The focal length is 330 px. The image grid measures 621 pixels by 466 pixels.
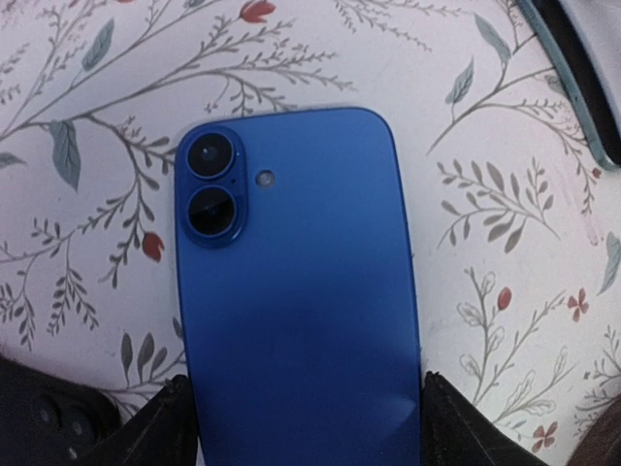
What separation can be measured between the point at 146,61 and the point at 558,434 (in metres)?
0.230

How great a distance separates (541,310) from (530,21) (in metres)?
0.134

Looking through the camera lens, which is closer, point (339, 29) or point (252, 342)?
point (252, 342)

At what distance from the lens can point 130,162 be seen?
10.8 centimetres

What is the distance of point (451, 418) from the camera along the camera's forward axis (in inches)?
2.71

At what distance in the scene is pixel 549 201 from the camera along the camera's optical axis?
0.103m

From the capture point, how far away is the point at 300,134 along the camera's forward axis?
0.330 ft

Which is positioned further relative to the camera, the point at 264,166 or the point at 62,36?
the point at 62,36

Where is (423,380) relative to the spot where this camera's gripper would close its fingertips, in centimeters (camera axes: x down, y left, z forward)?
(-0.3, -3.7, 0.2)

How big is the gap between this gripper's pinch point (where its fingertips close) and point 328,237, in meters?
0.050

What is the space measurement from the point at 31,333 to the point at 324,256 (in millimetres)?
125

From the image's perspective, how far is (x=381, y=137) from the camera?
0.327 ft

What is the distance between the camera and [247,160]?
9.9cm

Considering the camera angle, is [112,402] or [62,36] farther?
[62,36]

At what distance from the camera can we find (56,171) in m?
0.109

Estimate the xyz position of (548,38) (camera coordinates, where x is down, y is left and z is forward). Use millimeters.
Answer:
(-87, -111, 107)

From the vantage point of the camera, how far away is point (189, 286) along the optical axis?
94 mm

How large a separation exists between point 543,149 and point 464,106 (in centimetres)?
3.8

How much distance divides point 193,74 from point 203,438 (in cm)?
13.0

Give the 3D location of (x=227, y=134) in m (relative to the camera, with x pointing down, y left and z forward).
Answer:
(-0.029, 0.025, 0.099)

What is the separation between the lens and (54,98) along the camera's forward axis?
114 millimetres

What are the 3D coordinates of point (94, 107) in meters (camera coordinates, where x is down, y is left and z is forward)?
(-0.051, 0.089, 0.112)

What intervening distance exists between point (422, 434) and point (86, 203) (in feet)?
0.469

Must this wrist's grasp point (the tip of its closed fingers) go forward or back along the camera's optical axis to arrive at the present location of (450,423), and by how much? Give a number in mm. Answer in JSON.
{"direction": "back", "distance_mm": 25}

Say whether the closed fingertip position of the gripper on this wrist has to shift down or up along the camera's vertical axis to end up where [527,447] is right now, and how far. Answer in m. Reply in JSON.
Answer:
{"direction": "down", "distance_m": 0.034}
